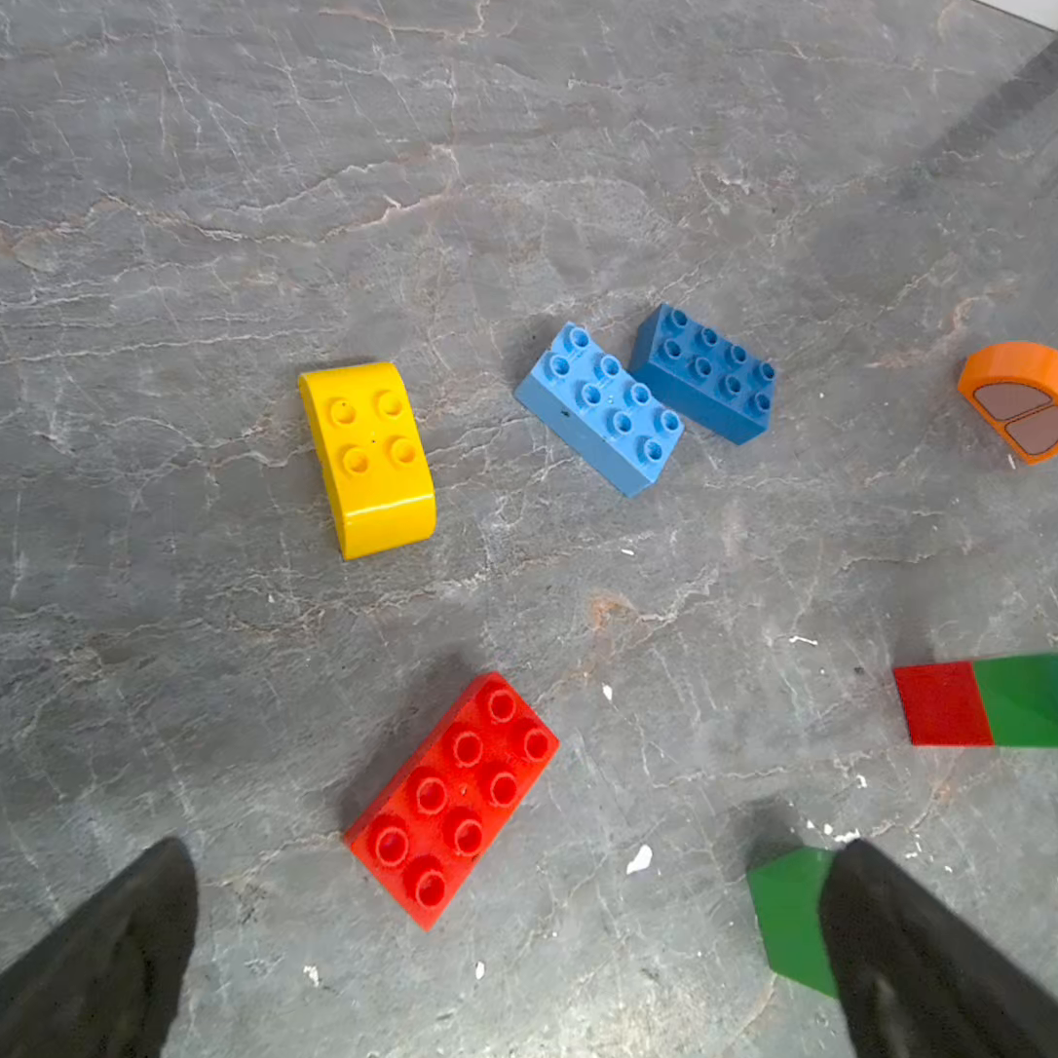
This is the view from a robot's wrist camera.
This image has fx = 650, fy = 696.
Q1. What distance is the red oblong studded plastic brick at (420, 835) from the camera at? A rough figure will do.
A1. approx. 7in

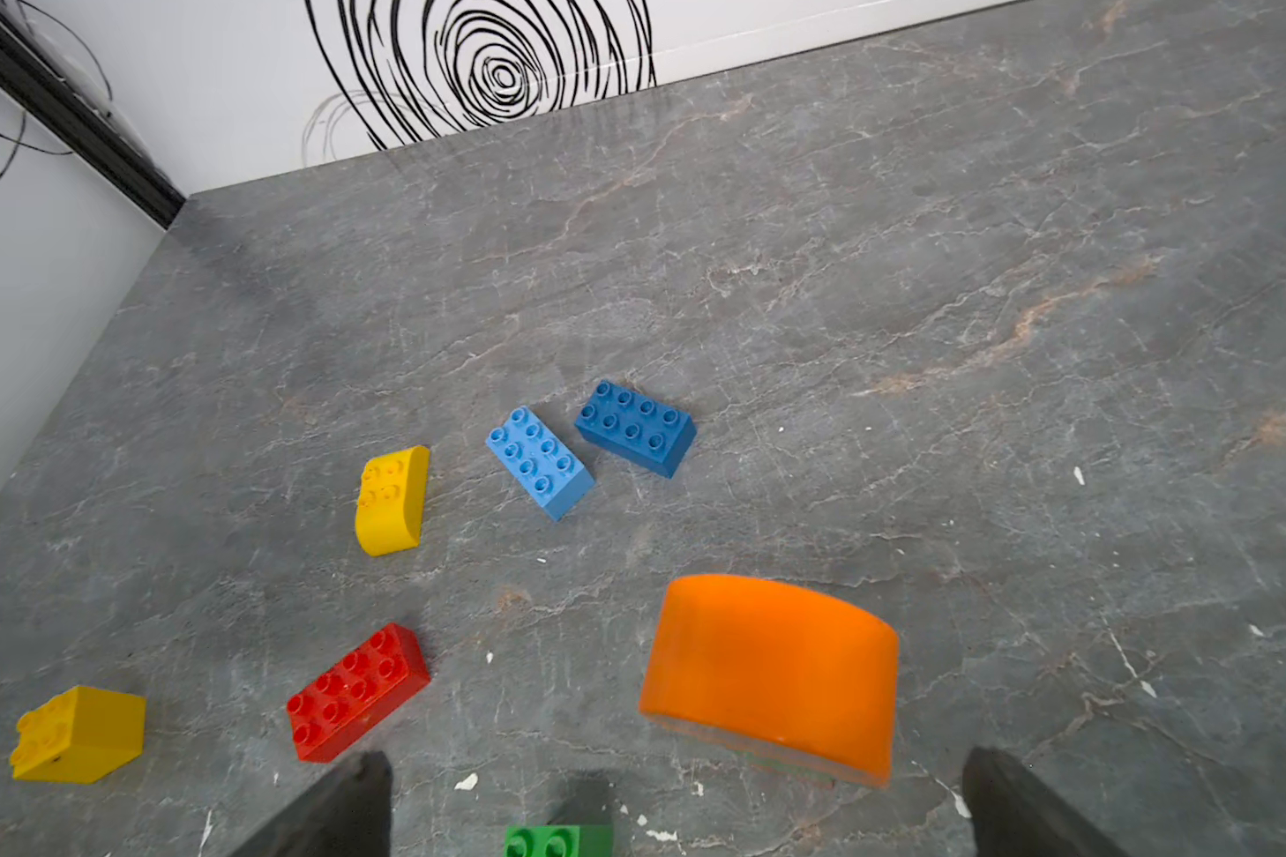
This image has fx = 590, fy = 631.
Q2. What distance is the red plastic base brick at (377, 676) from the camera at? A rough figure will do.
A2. approx. 12in

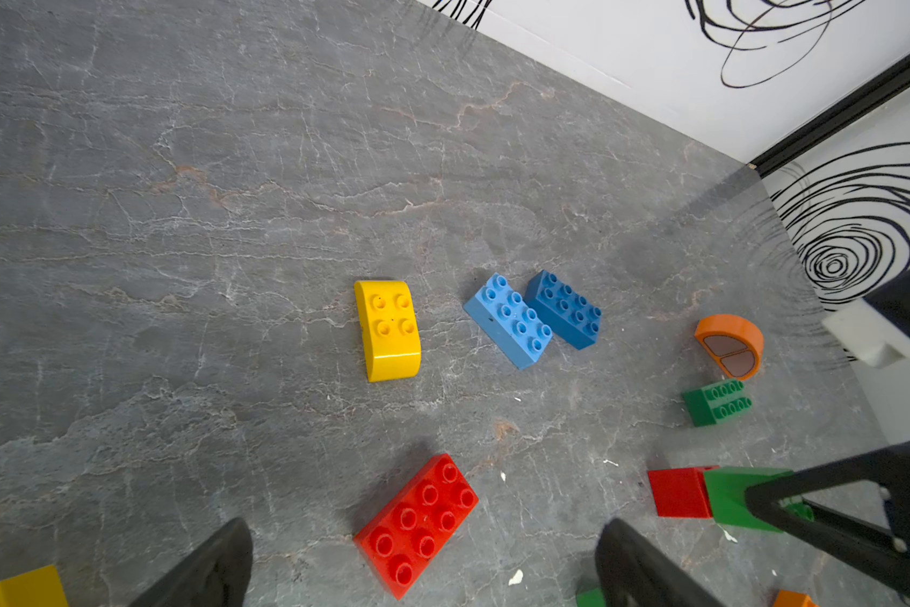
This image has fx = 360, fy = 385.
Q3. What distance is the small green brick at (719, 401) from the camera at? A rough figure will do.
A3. approx. 13in

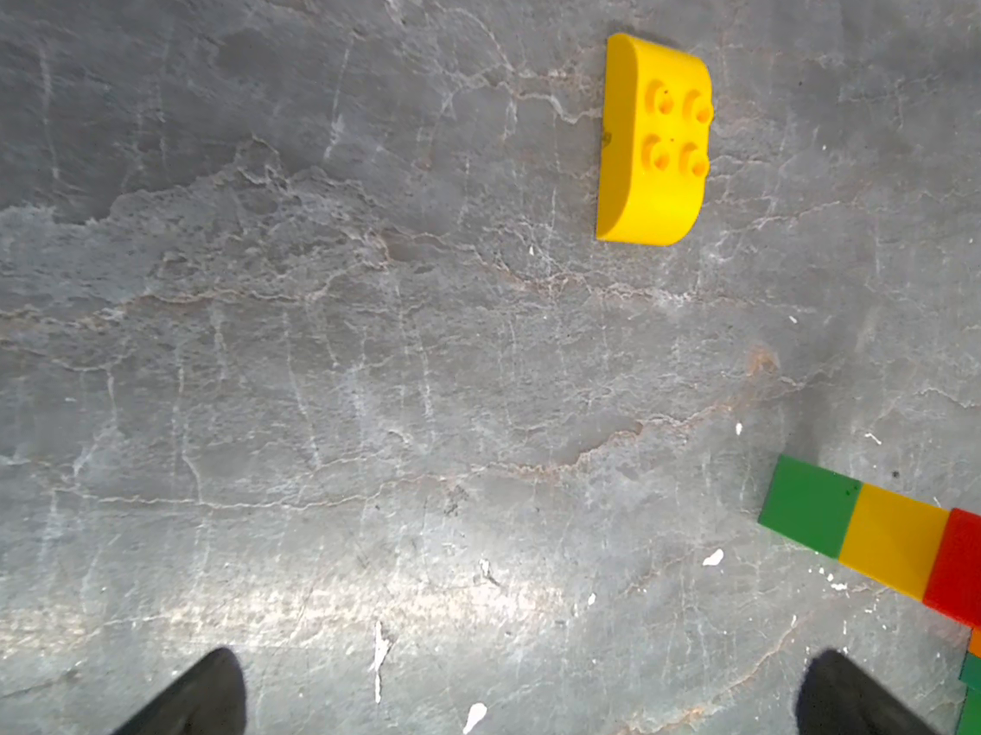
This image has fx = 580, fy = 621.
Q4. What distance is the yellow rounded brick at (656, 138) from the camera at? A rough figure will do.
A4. approx. 7in

